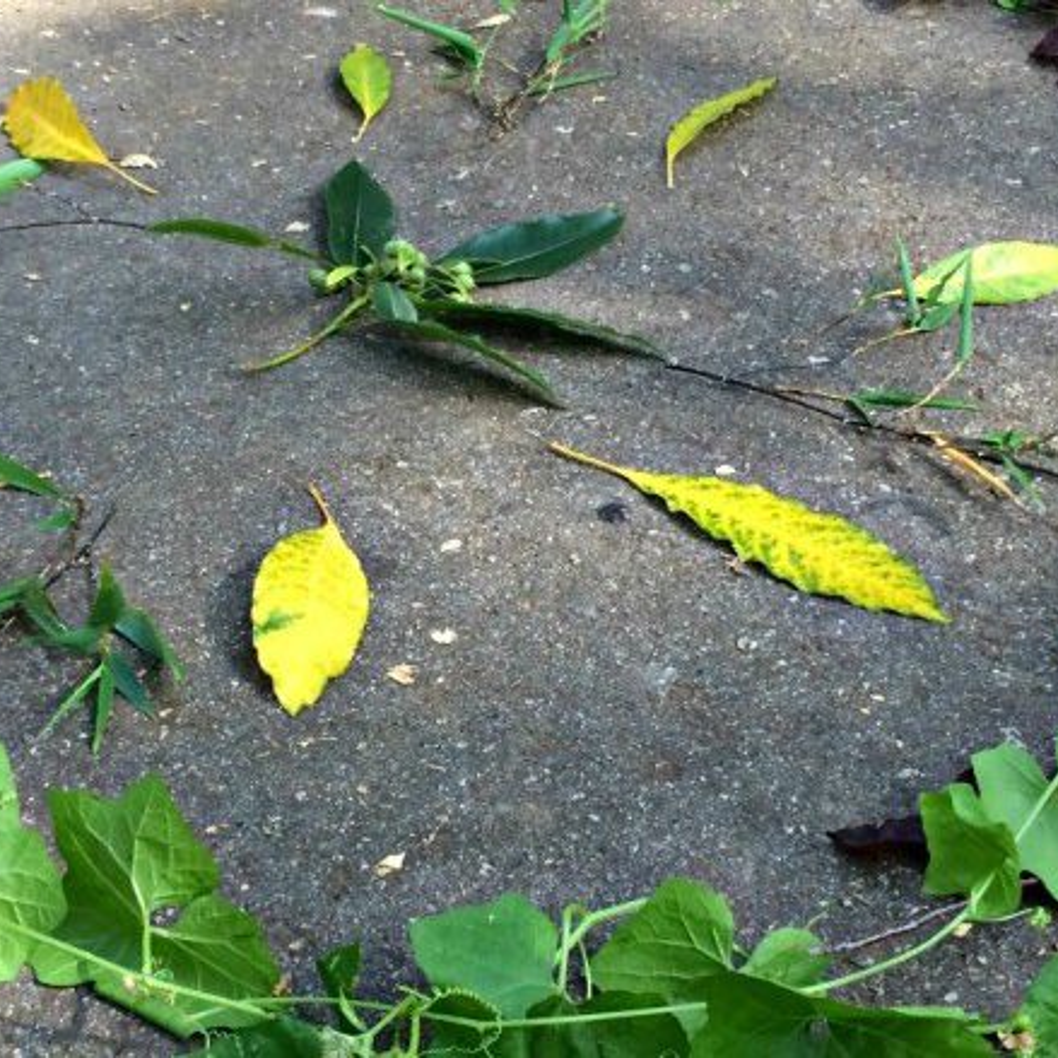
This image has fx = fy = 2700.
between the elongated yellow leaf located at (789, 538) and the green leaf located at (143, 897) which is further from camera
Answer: elongated yellow leaf
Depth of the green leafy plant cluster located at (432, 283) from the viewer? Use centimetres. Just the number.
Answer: 124.5
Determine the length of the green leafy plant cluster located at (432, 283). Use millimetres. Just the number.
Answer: 244
